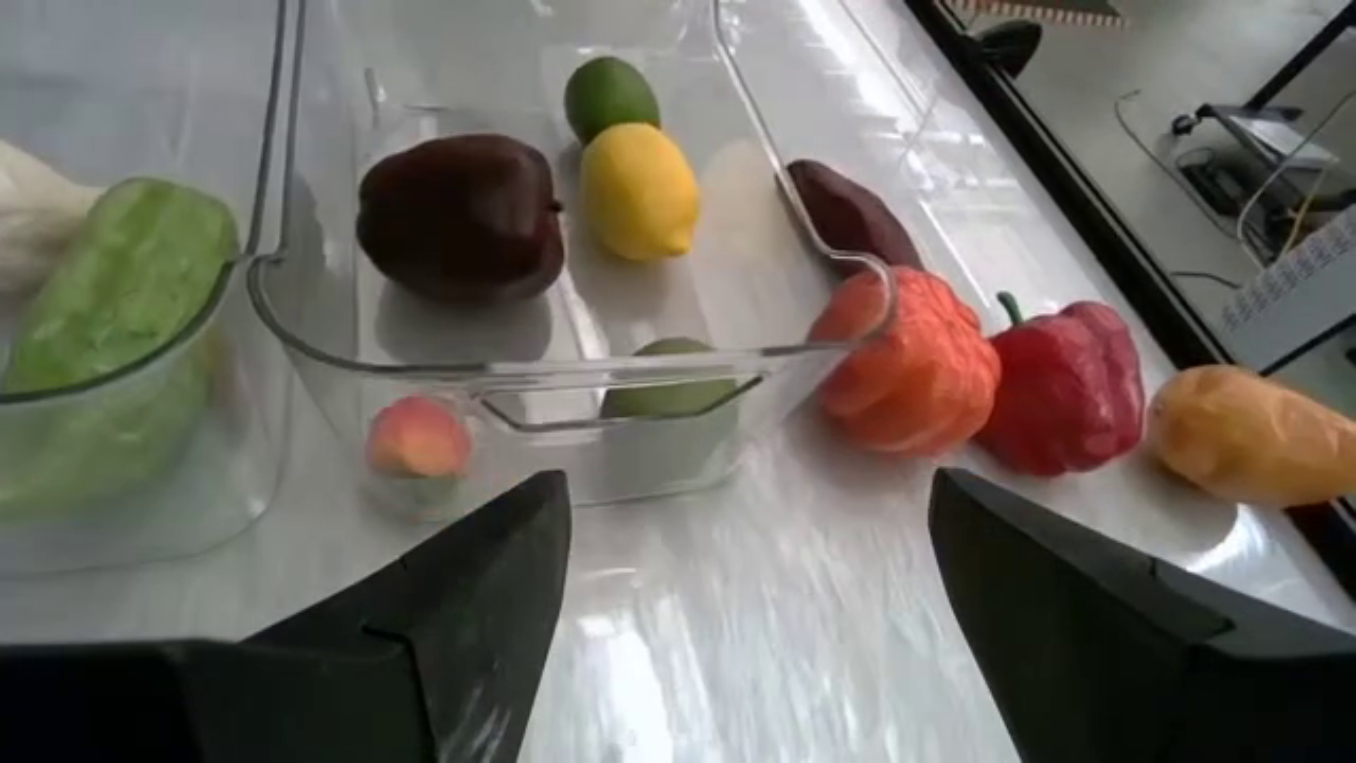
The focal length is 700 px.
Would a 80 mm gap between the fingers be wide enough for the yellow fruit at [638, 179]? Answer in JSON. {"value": true}
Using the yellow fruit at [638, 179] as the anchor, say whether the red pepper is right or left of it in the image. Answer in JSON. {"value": "right"}
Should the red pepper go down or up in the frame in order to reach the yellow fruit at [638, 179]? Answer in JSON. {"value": "up"}
